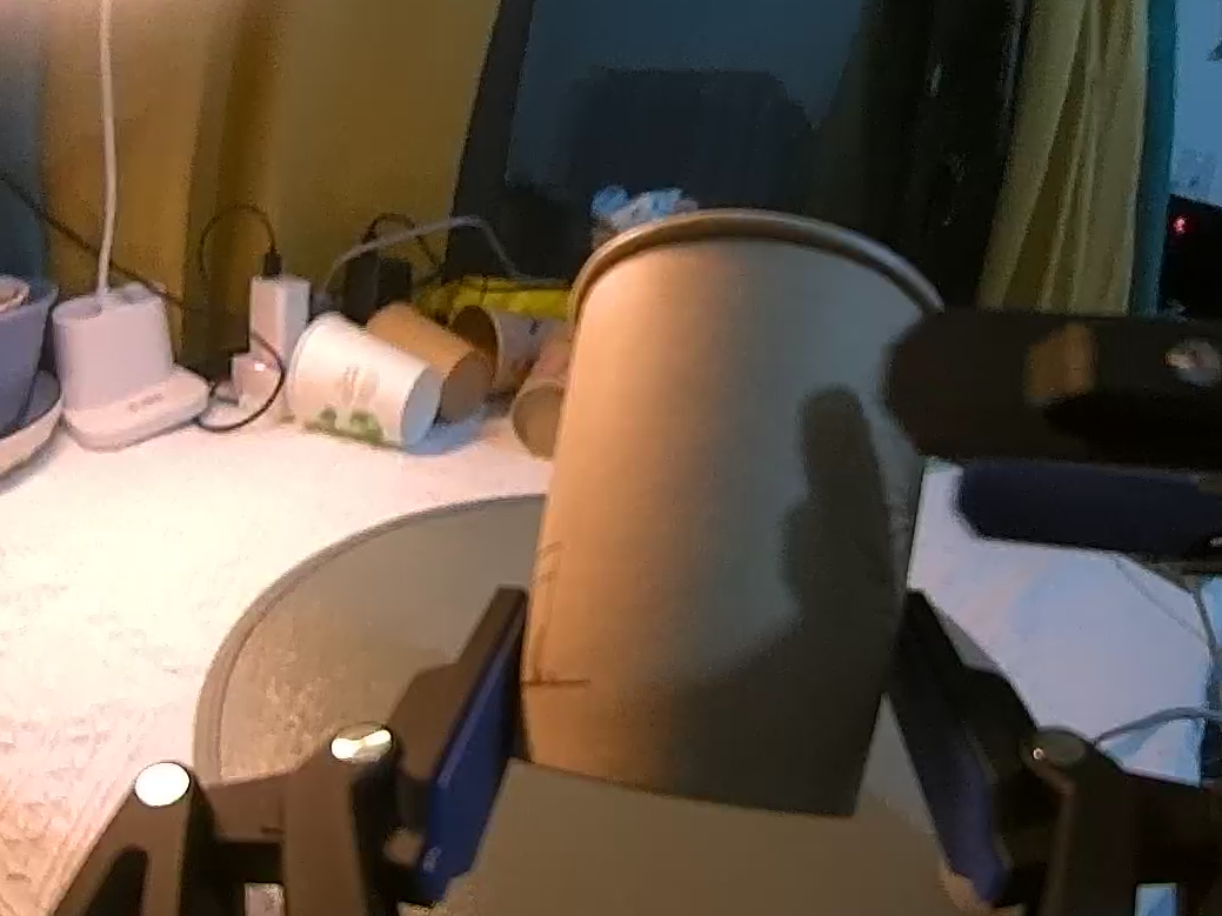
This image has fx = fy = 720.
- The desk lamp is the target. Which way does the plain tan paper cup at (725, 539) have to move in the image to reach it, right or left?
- left
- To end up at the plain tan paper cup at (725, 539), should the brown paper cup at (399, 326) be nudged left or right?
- right
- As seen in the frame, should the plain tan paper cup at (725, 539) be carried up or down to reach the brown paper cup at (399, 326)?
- up
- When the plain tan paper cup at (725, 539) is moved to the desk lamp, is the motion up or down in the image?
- up
